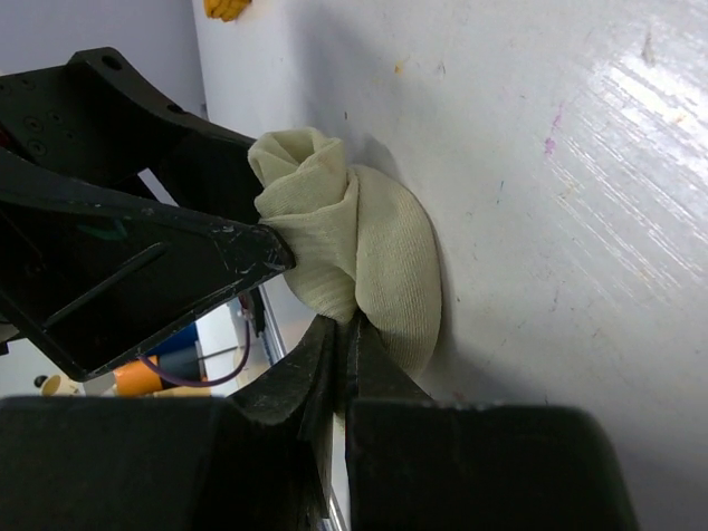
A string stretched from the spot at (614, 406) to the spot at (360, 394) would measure 4.4 centimeters.
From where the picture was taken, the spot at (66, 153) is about 16.7 centimeters away.
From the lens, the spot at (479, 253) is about 10.1 centimeters away.
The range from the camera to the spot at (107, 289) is 14.1 centimeters.
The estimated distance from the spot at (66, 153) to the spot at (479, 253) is 15.8 centimeters.
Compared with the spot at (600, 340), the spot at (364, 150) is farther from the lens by 7.4 centimeters.
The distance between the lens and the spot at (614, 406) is 7.4 centimeters.
